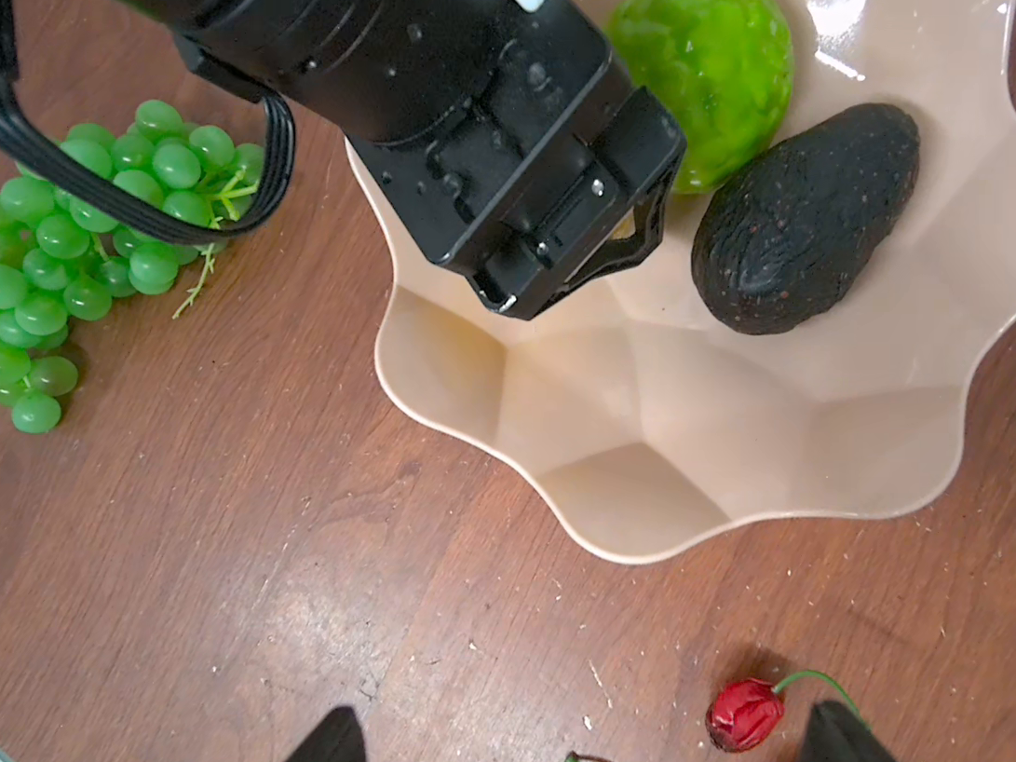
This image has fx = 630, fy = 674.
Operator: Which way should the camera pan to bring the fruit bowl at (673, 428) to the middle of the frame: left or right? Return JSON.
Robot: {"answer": "right"}
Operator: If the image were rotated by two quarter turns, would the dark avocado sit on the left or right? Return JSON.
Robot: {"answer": "left"}
